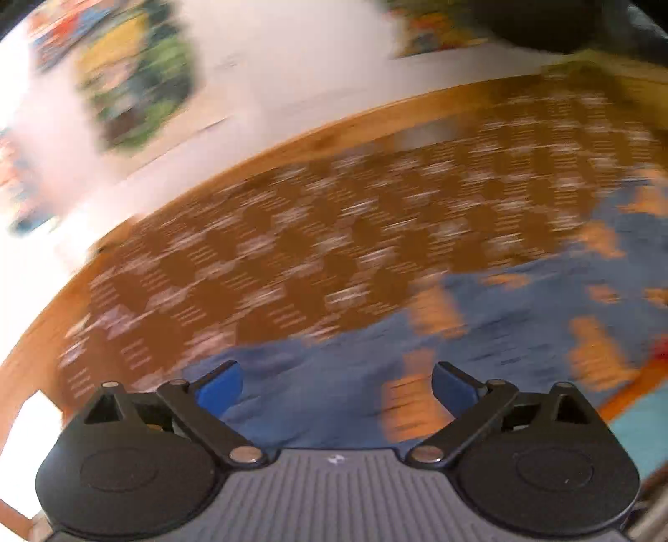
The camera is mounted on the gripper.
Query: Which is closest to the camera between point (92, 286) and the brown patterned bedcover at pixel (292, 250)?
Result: point (92, 286)
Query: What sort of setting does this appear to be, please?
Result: Indoors, by a wood-edged surface covered in fabric
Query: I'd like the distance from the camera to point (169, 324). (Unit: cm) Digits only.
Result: 27.7
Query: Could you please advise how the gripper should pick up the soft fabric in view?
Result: Pinch a loose fold gently
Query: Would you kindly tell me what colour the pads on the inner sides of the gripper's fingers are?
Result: Blue
